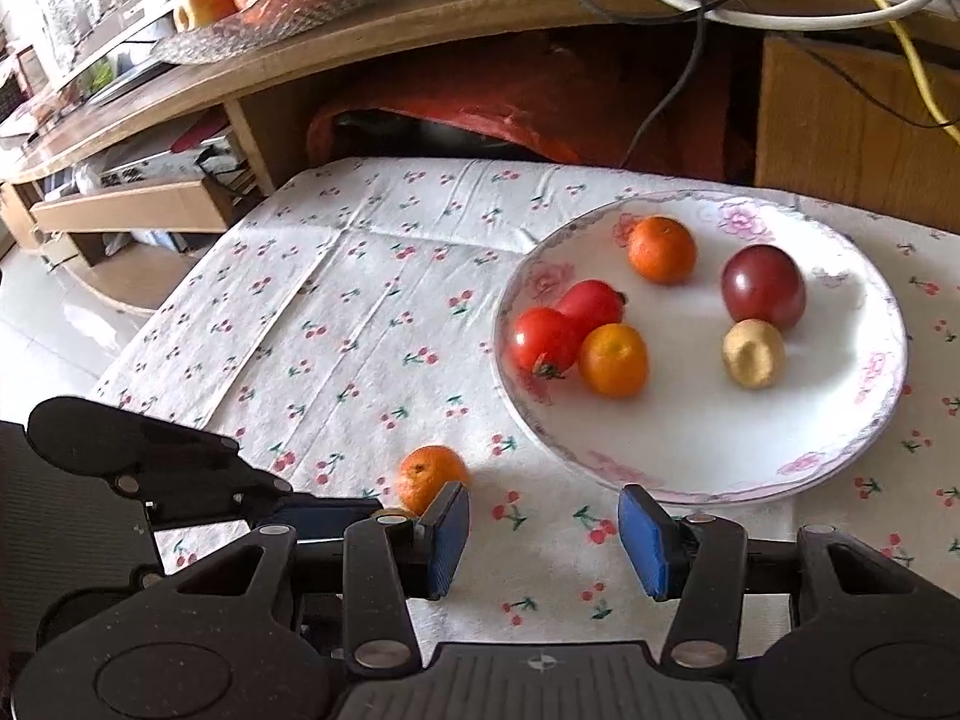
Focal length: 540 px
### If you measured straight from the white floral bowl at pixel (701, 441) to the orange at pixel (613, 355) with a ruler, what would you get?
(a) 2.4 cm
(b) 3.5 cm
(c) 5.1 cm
(c)

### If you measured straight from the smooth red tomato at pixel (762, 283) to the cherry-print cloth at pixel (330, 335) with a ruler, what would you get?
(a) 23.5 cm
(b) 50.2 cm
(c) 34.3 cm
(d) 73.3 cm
(a)

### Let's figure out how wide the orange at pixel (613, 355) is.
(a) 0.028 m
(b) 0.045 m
(a)

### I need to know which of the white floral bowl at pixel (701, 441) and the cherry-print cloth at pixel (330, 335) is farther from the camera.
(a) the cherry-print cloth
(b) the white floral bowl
(a)

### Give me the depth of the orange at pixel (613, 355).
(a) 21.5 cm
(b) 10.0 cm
(a)

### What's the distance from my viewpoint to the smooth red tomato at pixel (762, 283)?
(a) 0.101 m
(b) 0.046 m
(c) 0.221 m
(c)

